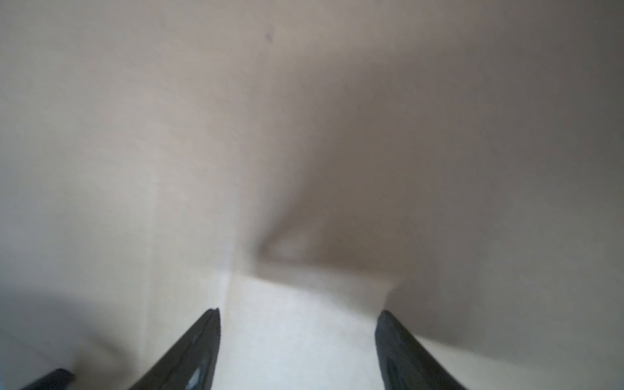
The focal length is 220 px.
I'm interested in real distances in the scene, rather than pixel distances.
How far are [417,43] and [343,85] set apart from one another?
30 millimetres

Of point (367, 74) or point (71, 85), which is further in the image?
point (71, 85)

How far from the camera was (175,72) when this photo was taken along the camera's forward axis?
0.349 feet

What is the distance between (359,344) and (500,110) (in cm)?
11.2

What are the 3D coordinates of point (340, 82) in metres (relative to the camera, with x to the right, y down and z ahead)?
(0.017, -0.044, 0.090)

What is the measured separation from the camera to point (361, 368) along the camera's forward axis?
0.366 ft

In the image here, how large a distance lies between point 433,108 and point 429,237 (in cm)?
4.9

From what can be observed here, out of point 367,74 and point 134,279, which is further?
point 134,279

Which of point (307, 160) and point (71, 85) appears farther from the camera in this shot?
point (71, 85)

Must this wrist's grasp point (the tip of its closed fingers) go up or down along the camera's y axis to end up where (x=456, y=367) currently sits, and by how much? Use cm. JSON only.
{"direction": "down", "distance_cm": 2.3}

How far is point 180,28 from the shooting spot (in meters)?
0.10

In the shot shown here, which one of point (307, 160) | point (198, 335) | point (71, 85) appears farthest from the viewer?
point (71, 85)

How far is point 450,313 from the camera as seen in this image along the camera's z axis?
0.315ft

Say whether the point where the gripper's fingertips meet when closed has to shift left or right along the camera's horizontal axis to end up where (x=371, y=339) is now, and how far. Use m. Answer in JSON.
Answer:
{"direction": "right", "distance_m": 0.037}

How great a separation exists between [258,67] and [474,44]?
0.08 m

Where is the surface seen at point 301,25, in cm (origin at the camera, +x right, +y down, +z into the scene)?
(0.1, -6.5, 9.0)

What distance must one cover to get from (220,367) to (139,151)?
0.13 m

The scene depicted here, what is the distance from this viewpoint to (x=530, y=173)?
8.0 centimetres

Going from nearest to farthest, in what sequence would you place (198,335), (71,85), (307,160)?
(198,335), (307,160), (71,85)

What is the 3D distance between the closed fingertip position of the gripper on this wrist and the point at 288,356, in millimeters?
43

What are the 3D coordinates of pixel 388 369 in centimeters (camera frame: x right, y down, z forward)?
(3.4, 6.1, 8.1)

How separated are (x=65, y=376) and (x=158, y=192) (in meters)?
0.17

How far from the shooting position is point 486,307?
0.302 ft

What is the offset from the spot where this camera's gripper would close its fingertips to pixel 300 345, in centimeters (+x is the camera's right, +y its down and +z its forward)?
(0.2, 2.6, 2.4)

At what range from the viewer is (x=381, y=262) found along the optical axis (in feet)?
0.33

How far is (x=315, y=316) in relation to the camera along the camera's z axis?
0.371ft

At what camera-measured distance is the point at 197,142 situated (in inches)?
4.34
